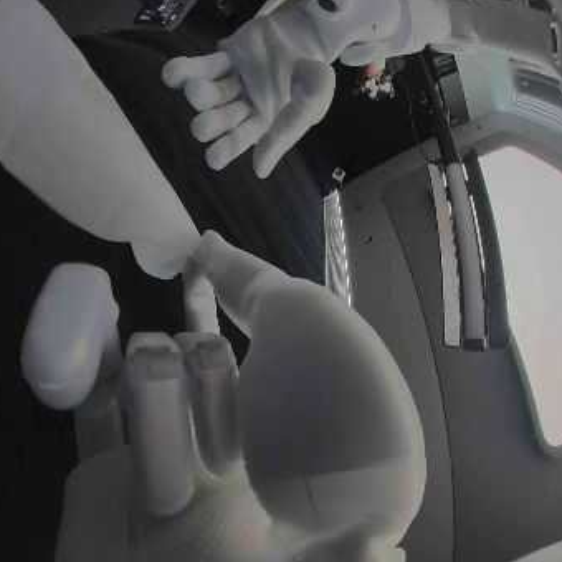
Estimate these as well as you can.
Pick the nearer of the spot at pixel (423, 295) and the spot at pixel (385, 159). Use a full sentence.
Between the spot at pixel (423, 295) and the spot at pixel (385, 159), the one closer to the camera is the spot at pixel (423, 295).
At what distance from the camera does the spot at pixel (311, 144) appear? In meters, please. Use a full sentence.
The z-distance from the camera to the spot at pixel (311, 144) is 2.74 meters.
Which of the spot at pixel (273, 190) and the spot at pixel (400, 205) is at the greater distance from the camera? Use a full sentence.
Given the spot at pixel (273, 190) and the spot at pixel (400, 205), the farther one from the lens is the spot at pixel (400, 205).
What is the Euclidean distance between the spot at pixel (273, 190) and the spot at pixel (385, 159)? In meters, please. Use a full sentence.
The actual distance between the spot at pixel (273, 190) and the spot at pixel (385, 159) is close to 2.09 meters.
